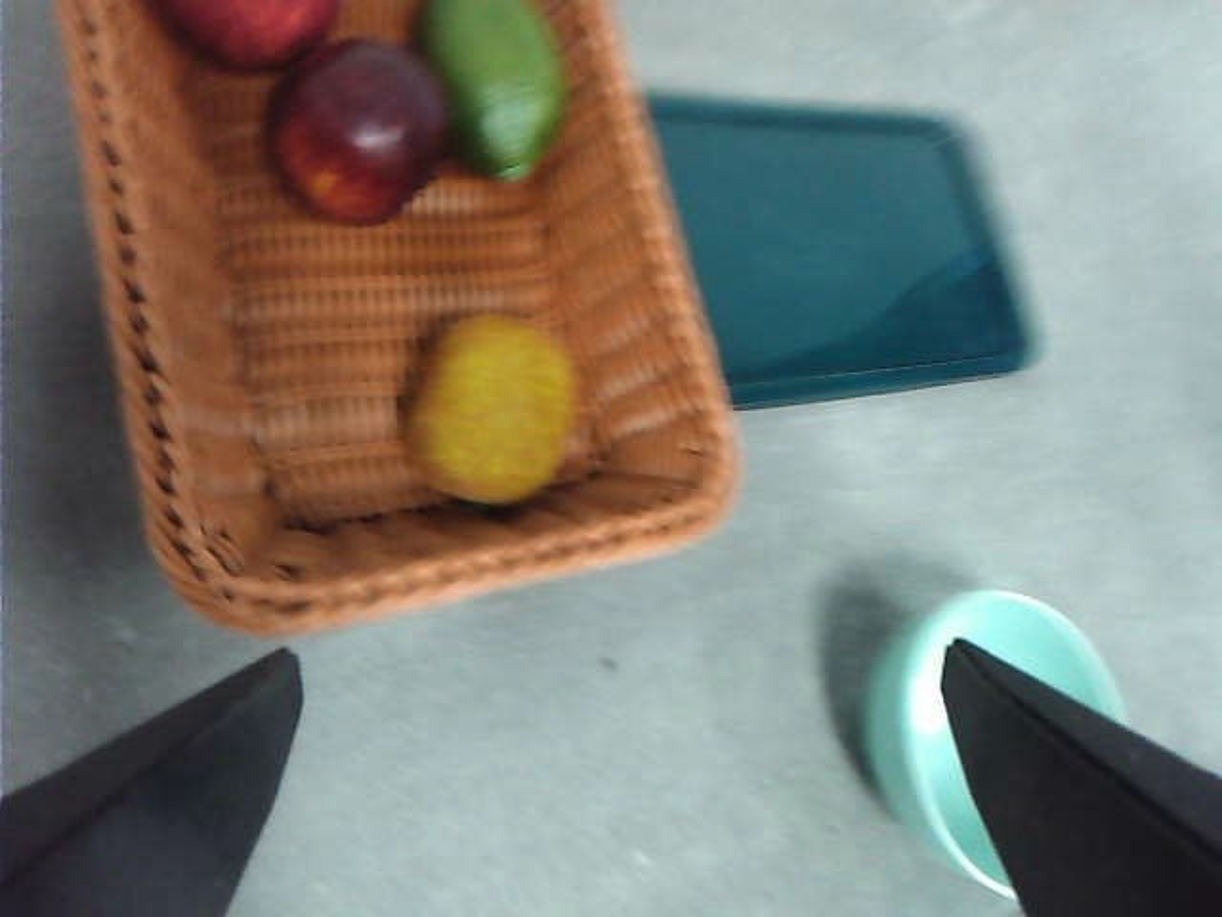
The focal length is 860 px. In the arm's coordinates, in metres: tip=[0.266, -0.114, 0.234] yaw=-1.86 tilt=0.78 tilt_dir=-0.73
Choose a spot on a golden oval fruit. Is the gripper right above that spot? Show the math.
Golden oval fruit: at (493, 405)
Spot straight below the gripper: (398, 725)
Offset right in the image ≈ 0.016 m
Offset up in the image ≈ 0.104 m
Image right, in the arm's axes = (cos(yaw), sin(yaw)) = (cos(-1.86), sin(-1.86)) = (-0.285, -0.958)
Image up, in the arm's axes = (-sin(yaw), cos(yaw)) = (0.958, -0.285)
Move = offset right × image right + offset up × image up = 0.016 × (-0.285, -0.958) + 0.104 × (0.958, -0.285) = (0.095, -0.045) m
Target = tip + move = (0.266, -0.114) + (0.095, -0.045) = (0.361, -0.159) m
Distance to move = √(0.095² + (-0.045)²) = 0.105 m
Lined up (within 0.02 m)? 0.105 ≥ 0.02, so no
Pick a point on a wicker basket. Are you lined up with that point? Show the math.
Wicker basket: at (692, 409)
Spot straight below the gripper: (398, 725)
Offset right in the image ≈ 0.092 m
Offset up in the image ≈ 0.113 m
Image right, in the arm's axes = (cos(yaw), sin(yaw)) = (cos(-1.86), sin(-1.86)) = (-0.285, -0.958)
Image up, in the arm's axes = (-sin(yaw), cos(yaw)) = (0.958, -0.285)
Move = offset right × image right + offset up × image up = 0.092 × (-0.285, -0.958) + 0.113 × (0.958, -0.285) = (0.082, -0.120) m
Target = tip + move = (0.266, -0.114) + (0.082, -0.120) = (0.348, -0.234) m
Distance to move = √(0.082² + (-0.120)²) = 0.145 m
Lined up (within 0.02 m)? 0.145 ≥ 0.02, so no
